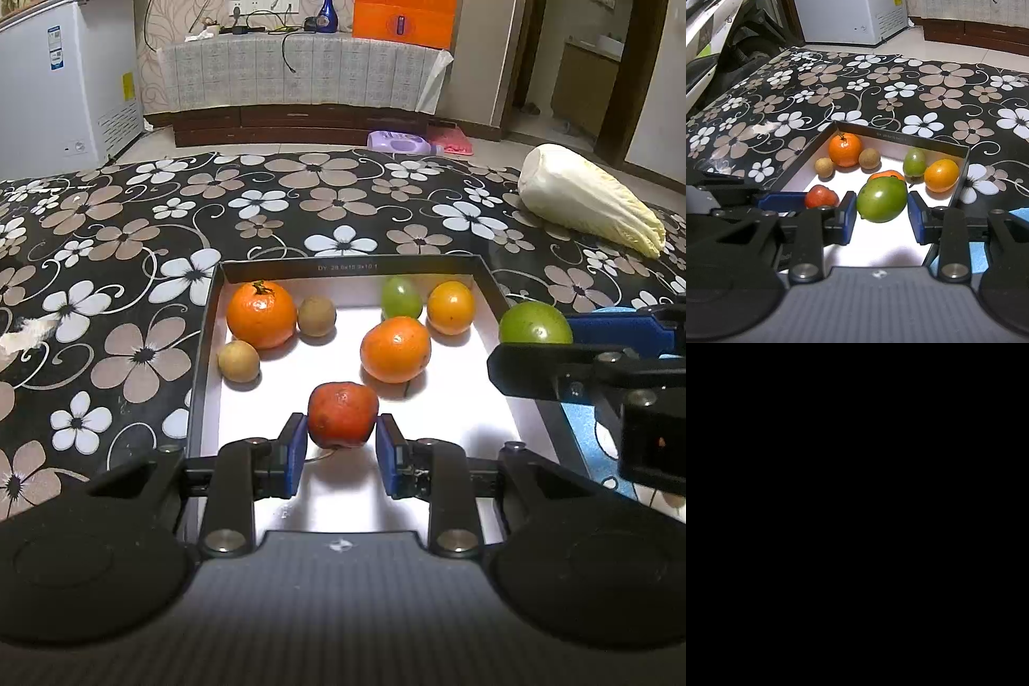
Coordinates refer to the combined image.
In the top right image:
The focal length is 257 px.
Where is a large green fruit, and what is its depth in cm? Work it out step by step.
Position in the image: (881, 200)
Edge pixels: (877, 175), (886, 222)
Apparent size = sqrt((886 - 877)^2 + (222 - 175)^2) = 48 px
True size ≈ 2.8 cm
Depth = focal length * true size / apparent size = 257 * 2.8 / 48 = 15.0 cm
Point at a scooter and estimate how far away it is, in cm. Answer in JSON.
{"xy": [697, 36], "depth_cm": 82.3}
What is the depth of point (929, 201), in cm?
25.8
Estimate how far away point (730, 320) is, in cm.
3.2
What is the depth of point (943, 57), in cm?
159.9
